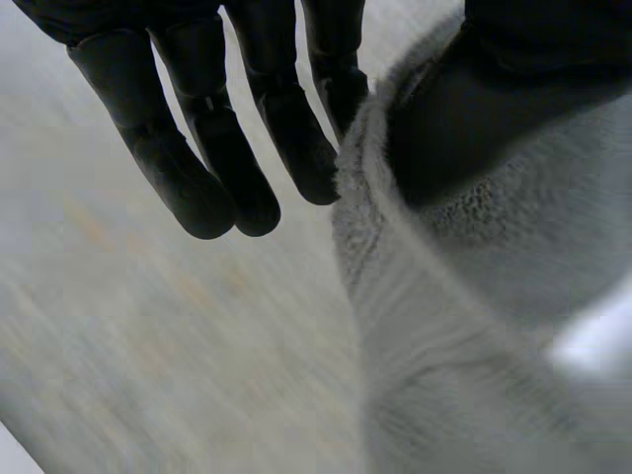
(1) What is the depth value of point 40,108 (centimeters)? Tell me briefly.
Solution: Relative to the camera, point 40,108 sits at a depth of 53.2 centimeters.
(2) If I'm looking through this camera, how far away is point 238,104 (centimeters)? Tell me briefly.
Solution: The range from the camera to point 238,104 is 57.5 centimeters.
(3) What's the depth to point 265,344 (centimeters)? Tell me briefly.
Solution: Point 265,344 sits 52.2 centimeters from the camera.
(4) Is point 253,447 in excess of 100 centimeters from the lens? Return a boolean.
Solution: False
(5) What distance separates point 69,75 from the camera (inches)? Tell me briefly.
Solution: Point 69,75 sits 21.4 inches from the camera.
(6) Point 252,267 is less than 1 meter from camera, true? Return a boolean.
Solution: True
